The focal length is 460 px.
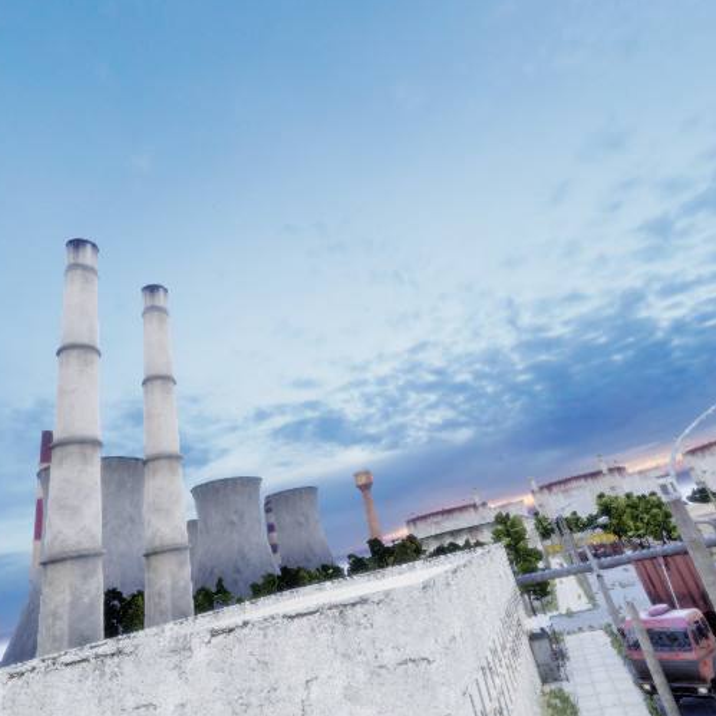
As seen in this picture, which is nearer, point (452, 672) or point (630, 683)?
point (452, 672)

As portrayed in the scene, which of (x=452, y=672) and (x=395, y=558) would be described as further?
(x=395, y=558)

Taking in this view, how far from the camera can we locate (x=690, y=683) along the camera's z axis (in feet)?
63.3

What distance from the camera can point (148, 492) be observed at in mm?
30933

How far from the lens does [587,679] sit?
26.7 m

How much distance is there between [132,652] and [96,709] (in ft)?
6.16

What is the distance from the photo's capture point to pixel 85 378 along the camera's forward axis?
2770 cm

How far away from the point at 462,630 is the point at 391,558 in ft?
106

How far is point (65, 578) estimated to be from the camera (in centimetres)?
2264

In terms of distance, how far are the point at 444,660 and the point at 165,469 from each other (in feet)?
84.6

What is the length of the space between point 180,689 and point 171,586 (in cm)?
1804

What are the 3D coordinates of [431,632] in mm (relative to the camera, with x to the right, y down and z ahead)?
(1711, 6518, 10843)

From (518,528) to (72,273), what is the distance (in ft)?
128

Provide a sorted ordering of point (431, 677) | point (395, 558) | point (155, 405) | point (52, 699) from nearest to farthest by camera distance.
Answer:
point (431, 677), point (52, 699), point (155, 405), point (395, 558)

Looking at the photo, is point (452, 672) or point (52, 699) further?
point (52, 699)

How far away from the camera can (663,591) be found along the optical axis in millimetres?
23603

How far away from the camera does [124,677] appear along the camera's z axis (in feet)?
43.4

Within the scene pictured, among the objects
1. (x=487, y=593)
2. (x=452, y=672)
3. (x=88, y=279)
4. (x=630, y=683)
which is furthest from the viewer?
(x=88, y=279)

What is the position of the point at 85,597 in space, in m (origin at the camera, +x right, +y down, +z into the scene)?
(-13.76, 12.12, 22.73)

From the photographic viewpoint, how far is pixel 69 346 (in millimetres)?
28075

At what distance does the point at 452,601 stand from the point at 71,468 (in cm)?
2191

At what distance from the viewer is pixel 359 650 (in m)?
11.3

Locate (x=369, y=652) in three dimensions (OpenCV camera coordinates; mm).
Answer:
(259, 7225, 11167)
